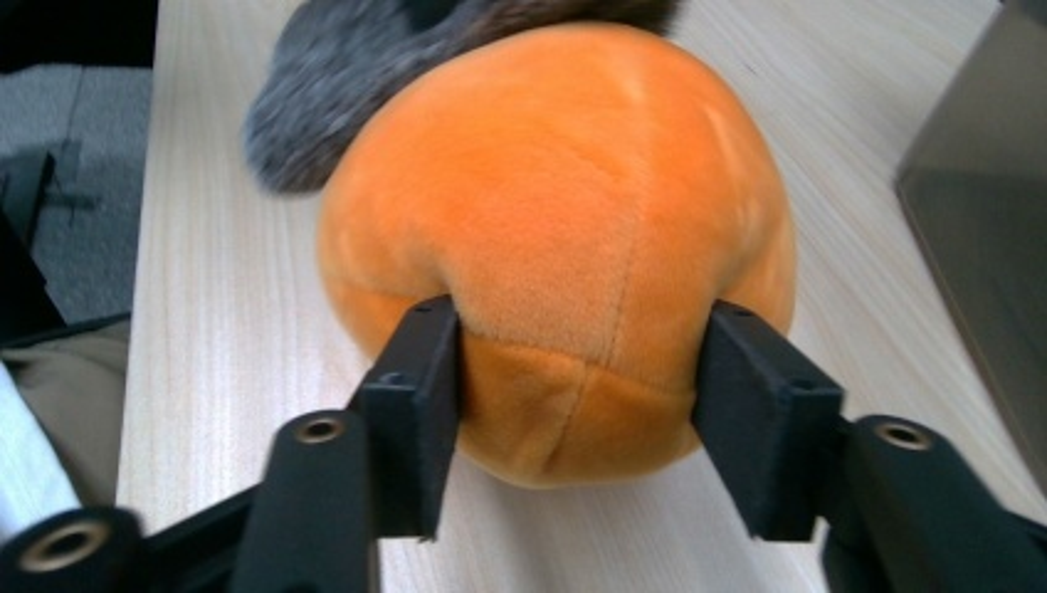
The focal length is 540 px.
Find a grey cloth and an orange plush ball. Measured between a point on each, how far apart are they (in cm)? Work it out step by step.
Grey cloth: at (354, 53), depth: about 14.6 cm
Orange plush ball: at (554, 189), depth: about 8.7 cm
Offset in the image plane: about 7.1 cm
Depth offset = 14.6 - 8.7 = 5.9 cm
Total distance = sqrt(offset in the image plane^2 + depth offset^2) = sqrt(7.1^2 + 5.9^2) = 9.2 cm
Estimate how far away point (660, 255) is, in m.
0.085
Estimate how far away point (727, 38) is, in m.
0.361
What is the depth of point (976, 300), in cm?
22.4
